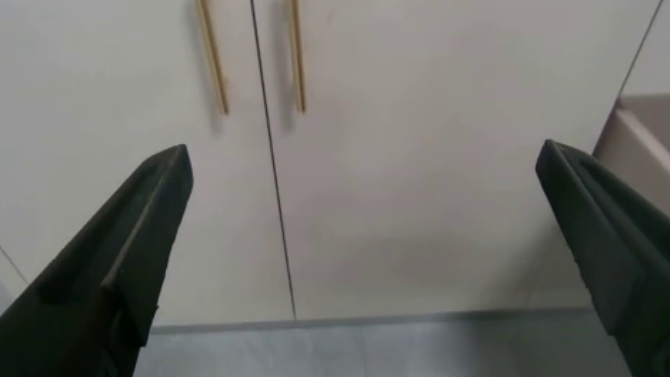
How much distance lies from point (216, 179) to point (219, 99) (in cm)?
12.4

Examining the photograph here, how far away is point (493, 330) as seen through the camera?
2.937ft

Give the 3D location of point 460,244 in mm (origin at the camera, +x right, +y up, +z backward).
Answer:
(185, -84, -691)

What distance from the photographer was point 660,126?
0.57 metres

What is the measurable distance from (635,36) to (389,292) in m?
0.49

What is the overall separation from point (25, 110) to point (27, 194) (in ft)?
0.43

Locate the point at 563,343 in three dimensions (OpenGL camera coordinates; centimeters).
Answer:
(43.2, -29.4, -88.3)

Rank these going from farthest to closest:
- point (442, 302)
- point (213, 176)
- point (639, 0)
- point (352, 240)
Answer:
1. point (442, 302)
2. point (352, 240)
3. point (213, 176)
4. point (639, 0)

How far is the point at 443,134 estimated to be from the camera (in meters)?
0.55

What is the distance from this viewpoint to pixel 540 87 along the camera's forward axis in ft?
1.67

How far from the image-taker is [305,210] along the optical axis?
0.62m

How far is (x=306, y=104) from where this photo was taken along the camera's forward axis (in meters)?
0.50

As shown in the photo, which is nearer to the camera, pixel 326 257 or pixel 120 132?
pixel 120 132

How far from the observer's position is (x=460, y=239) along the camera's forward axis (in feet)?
2.24

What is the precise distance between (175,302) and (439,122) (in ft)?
1.64

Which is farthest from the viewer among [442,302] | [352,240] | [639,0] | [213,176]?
[442,302]

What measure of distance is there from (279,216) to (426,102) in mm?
245

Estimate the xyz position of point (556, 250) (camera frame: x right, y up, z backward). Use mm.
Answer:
(342, -96, -720)

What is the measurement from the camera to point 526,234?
686mm

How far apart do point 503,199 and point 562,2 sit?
26.9cm

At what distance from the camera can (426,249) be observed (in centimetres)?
69.3

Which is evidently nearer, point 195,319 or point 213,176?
point 213,176

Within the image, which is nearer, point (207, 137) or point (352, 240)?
point (207, 137)
